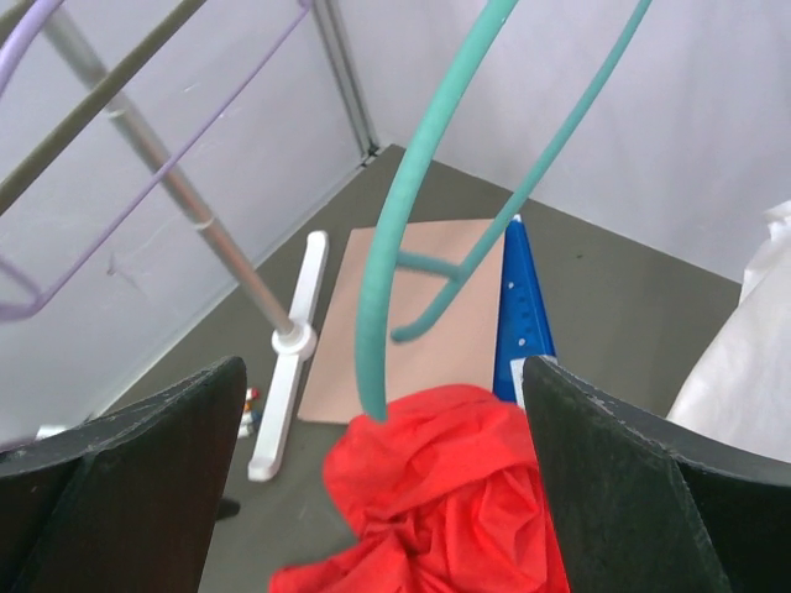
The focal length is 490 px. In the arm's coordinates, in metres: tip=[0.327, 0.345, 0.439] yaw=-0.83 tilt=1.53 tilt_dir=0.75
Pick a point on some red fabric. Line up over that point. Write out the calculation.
Red fabric: at (438, 491)
Where the gripper would land: (466, 568)
Offset right in the image ≈ -0.018 m
Offset up in the image ≈ 0.059 m
Image right, in the arm's axes = (cos(yaw), sin(yaw)) = (cos(-0.83), sin(-0.83)) = (0.675, -0.738)
Image up, in the arm's axes = (-sin(yaw), cos(yaw)) = (0.738, 0.675)
Move = offset right × image right + offset up × image up = -0.018 × (0.675, -0.738) + 0.059 × (0.738, 0.675) = (0.031, 0.053) m
Goal = tip + move = (0.327, 0.345) + (0.031, 0.053) = (0.358, 0.398) m
Distance to move = √(0.031² + 0.053²) = 0.061 m
Already lined up (within 0.02 m)? 0.061 ≥ 0.02, so no
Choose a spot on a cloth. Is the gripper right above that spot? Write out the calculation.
Cloth: at (732, 400)
Where the gripper would land: (466, 568)
Offset right in the image ≈ 0.233 m
Offset up in the image ≈ 0.100 m
Image right, in the arm's axes = (cos(yaw), sin(yaw)) = (cos(-0.83), sin(-0.83)) = (0.675, -0.738)
Image up, in the arm's axes = (-sin(yaw), cos(yaw)) = (0.738, 0.675)
Move = offset right × image right + offset up × image up = 0.233 × (0.675, -0.738) + 0.100 × (0.738, 0.675) = (0.231, -0.104) m
Goal = tip + move = (0.327, 0.345) + (0.231, -0.104) = (0.558, 0.241) m
Distance to move = √(0.231² + (-0.104)²) = 0.253 m
Lined up (within 0.02 m)? 0.253 ≥ 0.02, so no
